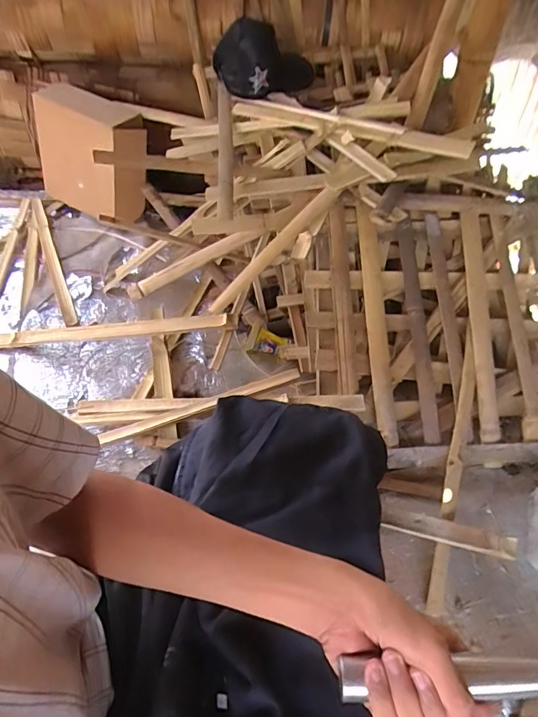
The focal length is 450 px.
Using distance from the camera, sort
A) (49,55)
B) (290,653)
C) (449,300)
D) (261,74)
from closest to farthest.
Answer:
1. (290,653)
2. (449,300)
3. (261,74)
4. (49,55)

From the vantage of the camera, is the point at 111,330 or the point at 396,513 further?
the point at 111,330

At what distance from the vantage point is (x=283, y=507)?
522 millimetres

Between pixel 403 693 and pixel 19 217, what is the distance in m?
1.257

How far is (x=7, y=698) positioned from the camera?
21.3 cm

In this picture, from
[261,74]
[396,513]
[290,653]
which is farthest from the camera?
[261,74]

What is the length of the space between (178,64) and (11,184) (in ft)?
1.992

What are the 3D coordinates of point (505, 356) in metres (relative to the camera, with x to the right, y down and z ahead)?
(0.462, -0.004, 0.886)

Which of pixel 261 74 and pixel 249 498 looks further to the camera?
pixel 261 74

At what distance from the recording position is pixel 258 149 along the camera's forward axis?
1.026m

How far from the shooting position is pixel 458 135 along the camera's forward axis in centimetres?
98.3

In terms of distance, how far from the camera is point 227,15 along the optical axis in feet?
3.887

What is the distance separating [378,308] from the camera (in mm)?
866

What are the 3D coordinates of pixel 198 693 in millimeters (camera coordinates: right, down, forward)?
(-70, 335, 455)

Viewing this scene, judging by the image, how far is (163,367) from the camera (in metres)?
0.889

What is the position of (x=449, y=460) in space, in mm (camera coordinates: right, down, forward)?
(294, 166, 741)

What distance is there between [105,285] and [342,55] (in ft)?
2.720

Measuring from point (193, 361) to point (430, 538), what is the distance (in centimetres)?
53.3

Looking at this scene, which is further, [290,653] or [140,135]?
[140,135]

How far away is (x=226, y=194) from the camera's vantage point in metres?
0.921

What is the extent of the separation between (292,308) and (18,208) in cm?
80.6

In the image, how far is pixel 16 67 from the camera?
1180 mm

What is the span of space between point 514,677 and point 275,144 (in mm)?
928
